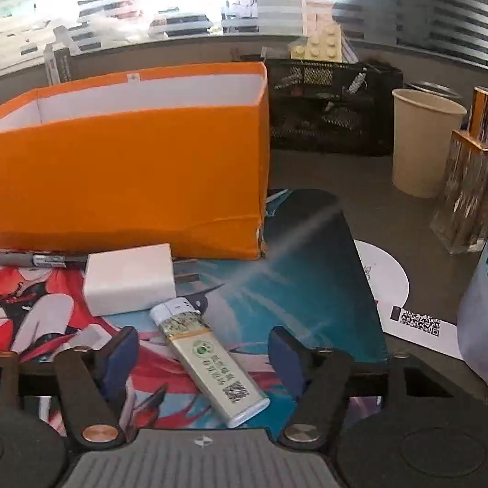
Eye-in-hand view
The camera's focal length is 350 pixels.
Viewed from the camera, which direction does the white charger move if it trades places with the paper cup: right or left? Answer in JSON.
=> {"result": "right"}
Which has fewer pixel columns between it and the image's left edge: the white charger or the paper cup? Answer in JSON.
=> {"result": "the white charger"}
